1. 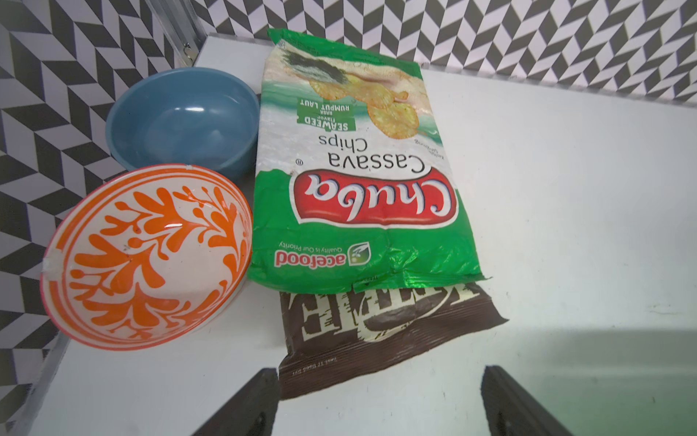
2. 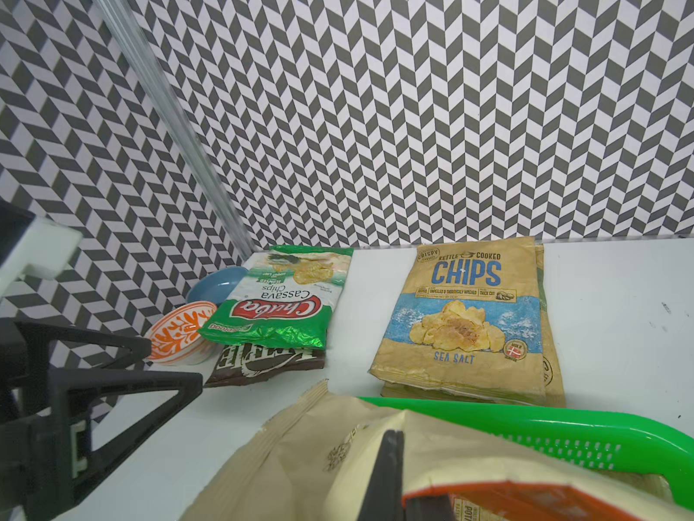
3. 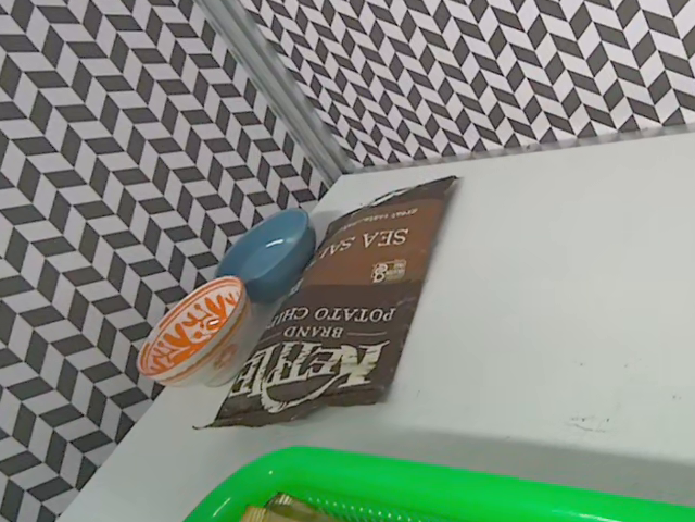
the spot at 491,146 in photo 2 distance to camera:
47 cm.
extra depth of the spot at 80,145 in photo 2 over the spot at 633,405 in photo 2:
23 cm.
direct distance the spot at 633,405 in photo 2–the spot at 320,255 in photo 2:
55 cm.
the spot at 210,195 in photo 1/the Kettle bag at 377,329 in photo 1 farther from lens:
The spot at 210,195 in photo 1.
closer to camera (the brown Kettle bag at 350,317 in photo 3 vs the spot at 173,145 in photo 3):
The brown Kettle bag at 350,317 in photo 3.
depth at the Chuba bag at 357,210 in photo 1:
20 cm.
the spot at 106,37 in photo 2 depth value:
54 cm.
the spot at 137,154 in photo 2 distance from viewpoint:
58 cm.
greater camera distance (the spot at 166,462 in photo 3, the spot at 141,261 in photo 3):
The spot at 141,261 in photo 3.
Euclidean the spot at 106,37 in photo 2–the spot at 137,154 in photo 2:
16 cm.
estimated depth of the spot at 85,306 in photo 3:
83 cm.
